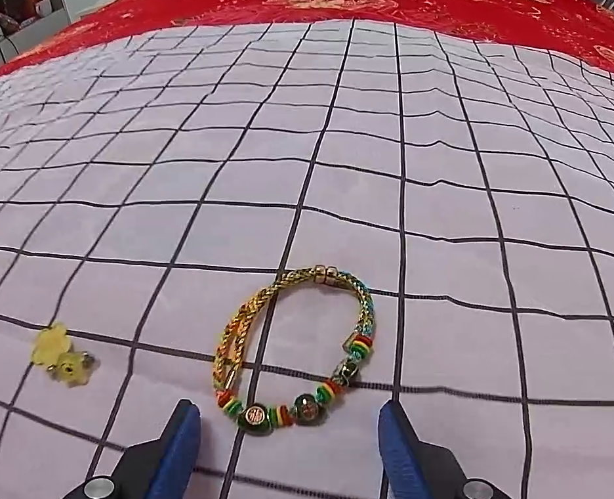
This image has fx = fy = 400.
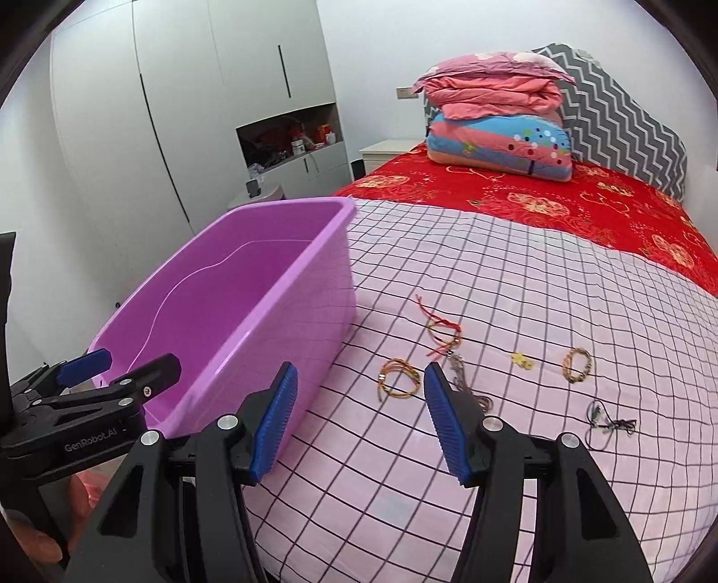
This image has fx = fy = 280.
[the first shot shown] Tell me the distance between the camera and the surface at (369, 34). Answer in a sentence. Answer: I'd estimate 38.4 centimeters.
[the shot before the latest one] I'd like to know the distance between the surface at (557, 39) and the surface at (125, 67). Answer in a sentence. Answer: I get 63.0 centimeters.
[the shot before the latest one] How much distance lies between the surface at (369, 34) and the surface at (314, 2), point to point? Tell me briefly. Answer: Approximately 23.7 centimeters.
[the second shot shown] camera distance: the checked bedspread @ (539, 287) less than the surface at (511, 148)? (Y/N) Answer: Y.
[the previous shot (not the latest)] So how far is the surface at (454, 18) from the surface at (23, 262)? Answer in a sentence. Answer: I'd say 60.1 centimeters.
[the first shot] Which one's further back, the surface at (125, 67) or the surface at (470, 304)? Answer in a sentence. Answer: The surface at (125, 67) is deeper.
